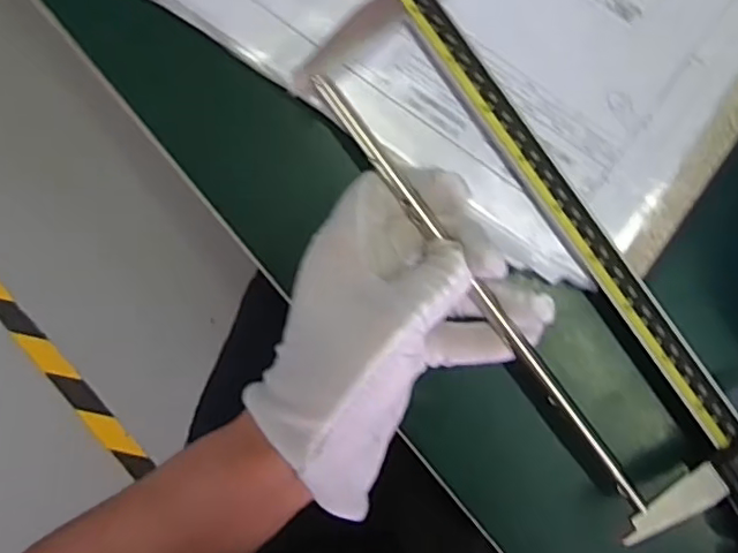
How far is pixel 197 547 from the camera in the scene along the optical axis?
257 millimetres

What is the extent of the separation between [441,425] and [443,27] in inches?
6.81

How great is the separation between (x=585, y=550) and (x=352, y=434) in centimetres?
14.0

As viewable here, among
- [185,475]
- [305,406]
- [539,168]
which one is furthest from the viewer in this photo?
[539,168]

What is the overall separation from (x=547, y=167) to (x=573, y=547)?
17.0 centimetres

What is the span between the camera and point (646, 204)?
0.282 metres

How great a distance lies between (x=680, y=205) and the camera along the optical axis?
29.1 cm

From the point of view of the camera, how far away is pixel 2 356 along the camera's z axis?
3.420 ft

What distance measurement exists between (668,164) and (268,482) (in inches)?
8.23

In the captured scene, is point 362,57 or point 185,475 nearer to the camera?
point 185,475

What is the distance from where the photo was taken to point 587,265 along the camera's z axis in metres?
0.277

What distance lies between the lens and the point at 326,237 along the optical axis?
0.260 meters

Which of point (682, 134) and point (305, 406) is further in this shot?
point (682, 134)

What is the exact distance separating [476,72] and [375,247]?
8.9cm

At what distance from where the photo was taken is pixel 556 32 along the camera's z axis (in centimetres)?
28.9

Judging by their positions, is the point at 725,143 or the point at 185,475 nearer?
the point at 185,475

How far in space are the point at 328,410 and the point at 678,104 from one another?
7.77 inches

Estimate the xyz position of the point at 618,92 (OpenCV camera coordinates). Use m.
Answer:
(0.109, -0.080, 0.286)

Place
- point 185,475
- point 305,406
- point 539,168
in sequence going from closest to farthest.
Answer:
point 305,406, point 185,475, point 539,168

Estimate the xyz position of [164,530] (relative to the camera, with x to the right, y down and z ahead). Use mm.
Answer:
(-76, 95, 251)

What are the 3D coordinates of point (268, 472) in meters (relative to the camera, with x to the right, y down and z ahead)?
(-0.035, 0.069, 0.235)

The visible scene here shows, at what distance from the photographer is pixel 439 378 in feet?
0.969

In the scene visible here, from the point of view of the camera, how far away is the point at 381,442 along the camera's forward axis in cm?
24.9
